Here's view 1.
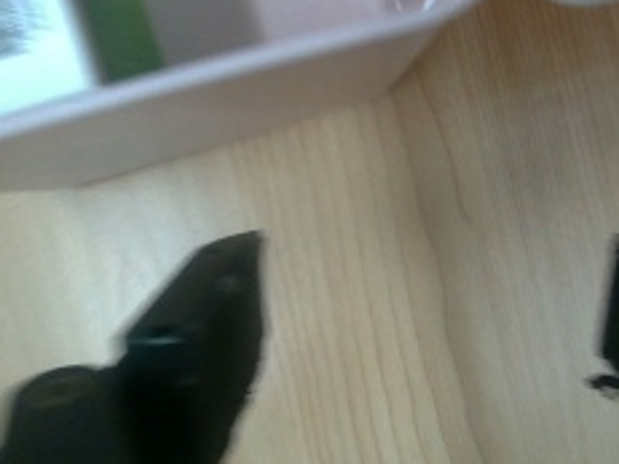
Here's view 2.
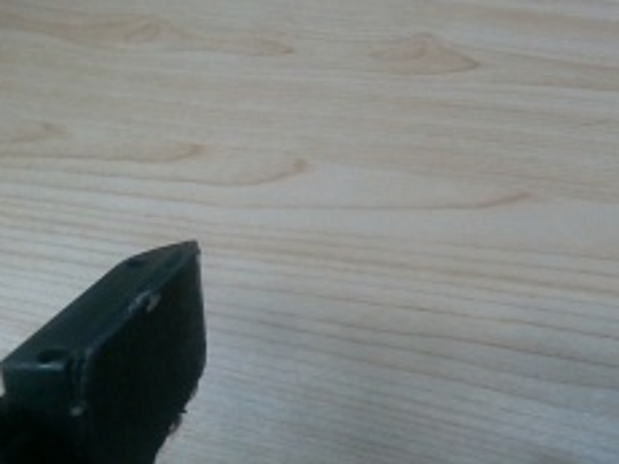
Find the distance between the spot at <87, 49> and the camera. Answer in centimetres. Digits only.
22.6
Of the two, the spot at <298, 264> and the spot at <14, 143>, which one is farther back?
spot at <14, 143>
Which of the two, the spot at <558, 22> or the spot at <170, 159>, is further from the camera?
spot at <558, 22>
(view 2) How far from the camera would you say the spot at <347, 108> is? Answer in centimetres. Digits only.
19.3
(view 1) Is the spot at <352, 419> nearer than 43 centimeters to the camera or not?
yes
